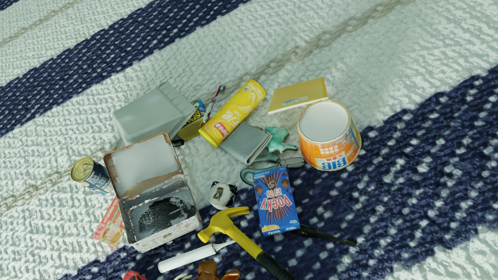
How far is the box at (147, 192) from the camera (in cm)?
90.9
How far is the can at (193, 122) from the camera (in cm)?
105.2
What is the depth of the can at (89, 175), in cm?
103.3
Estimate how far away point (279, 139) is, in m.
0.91
